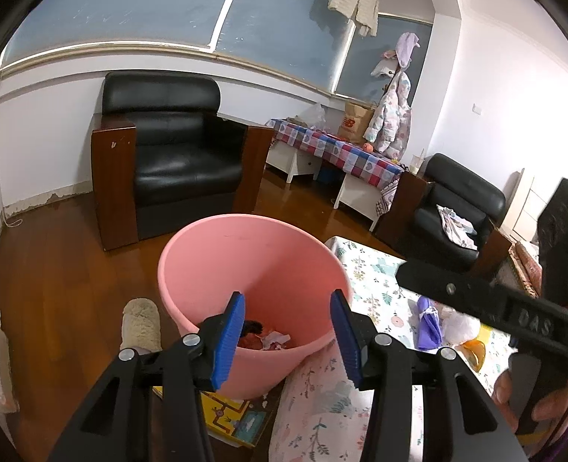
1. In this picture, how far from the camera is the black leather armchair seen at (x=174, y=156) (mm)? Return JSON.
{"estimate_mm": 1004}
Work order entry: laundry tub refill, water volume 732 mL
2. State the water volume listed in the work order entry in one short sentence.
The listed water volume is 732 mL.
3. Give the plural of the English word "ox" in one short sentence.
The plural of "ox" is "oxen".
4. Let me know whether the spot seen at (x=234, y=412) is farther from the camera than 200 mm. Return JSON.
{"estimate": true}
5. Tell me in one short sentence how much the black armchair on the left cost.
I can't tell the armchair's price from the photo.
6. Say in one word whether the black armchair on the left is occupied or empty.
Empty
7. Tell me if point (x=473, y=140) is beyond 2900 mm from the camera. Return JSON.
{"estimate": false}
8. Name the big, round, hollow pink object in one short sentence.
It is a large pink plastic tub.
